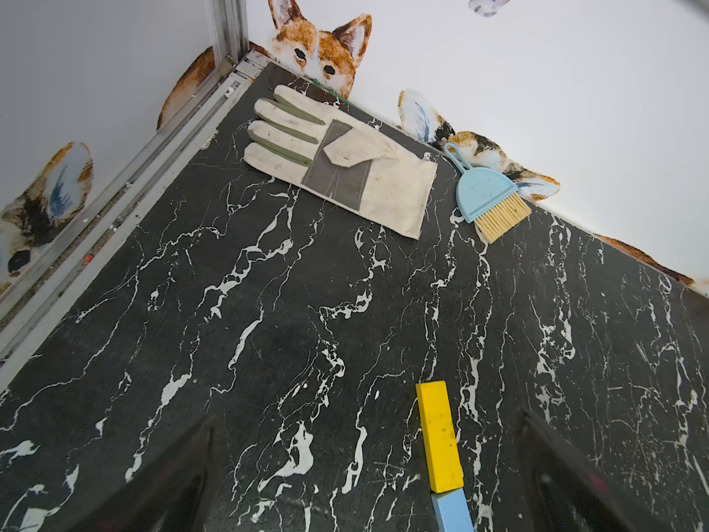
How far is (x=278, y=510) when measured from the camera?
26.1cm

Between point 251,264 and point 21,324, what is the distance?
190 millimetres

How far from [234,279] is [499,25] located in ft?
1.321

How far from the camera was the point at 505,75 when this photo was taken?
36.7 cm

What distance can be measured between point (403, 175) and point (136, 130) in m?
0.337

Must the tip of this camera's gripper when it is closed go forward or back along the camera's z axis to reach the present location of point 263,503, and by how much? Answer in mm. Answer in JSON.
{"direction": "forward", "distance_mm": 164}

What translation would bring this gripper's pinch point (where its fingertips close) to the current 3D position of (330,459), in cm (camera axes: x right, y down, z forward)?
(-2.7, 11.9, 18.5)

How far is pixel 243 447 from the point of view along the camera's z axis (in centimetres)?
27.1

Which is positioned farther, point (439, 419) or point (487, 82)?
point (487, 82)

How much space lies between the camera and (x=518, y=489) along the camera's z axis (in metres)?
0.307

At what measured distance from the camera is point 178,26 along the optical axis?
36.8 centimetres

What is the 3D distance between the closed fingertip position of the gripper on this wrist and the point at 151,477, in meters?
0.057

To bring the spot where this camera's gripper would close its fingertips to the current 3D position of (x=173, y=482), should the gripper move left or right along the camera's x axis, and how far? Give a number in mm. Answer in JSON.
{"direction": "left", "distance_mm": 47}

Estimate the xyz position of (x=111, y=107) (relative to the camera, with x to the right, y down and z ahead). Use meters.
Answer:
(-0.258, -0.160, 0.331)

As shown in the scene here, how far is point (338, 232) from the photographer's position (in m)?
0.366

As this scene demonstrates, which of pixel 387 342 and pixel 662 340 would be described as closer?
pixel 387 342

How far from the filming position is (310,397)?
296 millimetres

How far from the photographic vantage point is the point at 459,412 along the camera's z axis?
0.322 m

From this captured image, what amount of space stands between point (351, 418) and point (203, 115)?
397mm

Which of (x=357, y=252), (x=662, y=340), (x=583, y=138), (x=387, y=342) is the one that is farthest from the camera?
(x=662, y=340)

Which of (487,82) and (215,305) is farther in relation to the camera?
(487,82)

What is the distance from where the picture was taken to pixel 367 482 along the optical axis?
0.281m

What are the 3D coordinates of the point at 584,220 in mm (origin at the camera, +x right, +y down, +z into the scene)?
(398, -74, 488)

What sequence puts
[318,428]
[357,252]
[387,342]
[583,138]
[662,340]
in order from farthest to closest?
[662,340], [583,138], [357,252], [387,342], [318,428]

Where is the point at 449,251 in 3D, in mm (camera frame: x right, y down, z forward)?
(129, -19, 394)

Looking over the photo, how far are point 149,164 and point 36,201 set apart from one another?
0.112m

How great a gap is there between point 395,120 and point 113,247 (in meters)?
0.403
